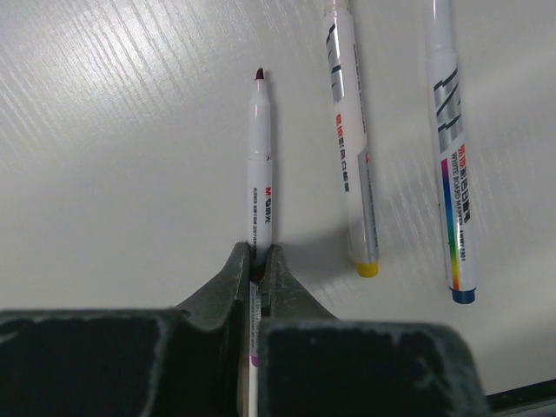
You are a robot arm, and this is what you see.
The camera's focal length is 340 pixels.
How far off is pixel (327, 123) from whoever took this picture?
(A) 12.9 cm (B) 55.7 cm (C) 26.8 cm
A
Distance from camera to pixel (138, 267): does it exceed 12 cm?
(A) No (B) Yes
B
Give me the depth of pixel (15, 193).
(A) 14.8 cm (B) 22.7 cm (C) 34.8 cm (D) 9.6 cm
A
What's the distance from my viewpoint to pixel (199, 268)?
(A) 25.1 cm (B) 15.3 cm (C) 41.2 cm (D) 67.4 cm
B
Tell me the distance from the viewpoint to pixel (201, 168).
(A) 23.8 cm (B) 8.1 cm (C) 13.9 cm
C
